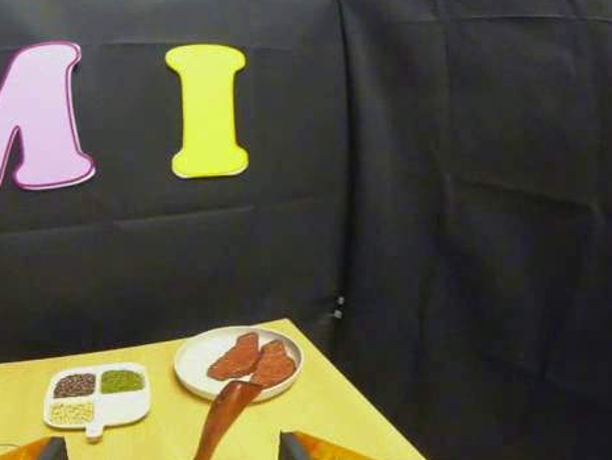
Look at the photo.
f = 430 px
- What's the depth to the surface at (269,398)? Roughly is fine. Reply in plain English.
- The z-distance from the camera to the surface at (269,398) is 55 cm.
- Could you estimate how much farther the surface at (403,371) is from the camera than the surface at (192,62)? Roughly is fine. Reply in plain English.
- In this image, the surface at (403,371) is behind the surface at (192,62) by roughly 19 cm.
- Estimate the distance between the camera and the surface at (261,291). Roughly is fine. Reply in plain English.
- The surface at (261,291) is at a depth of 95 cm.
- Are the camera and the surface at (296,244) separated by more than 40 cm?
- Yes.
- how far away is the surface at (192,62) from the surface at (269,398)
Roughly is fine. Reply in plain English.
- distance from the surface at (269,398) to the surface at (192,62) is roughly 71 cm
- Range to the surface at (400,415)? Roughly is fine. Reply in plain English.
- The surface at (400,415) sits 95 cm from the camera.
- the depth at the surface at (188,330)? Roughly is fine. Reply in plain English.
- Judging by eye, the surface at (188,330) is 87 cm from the camera.
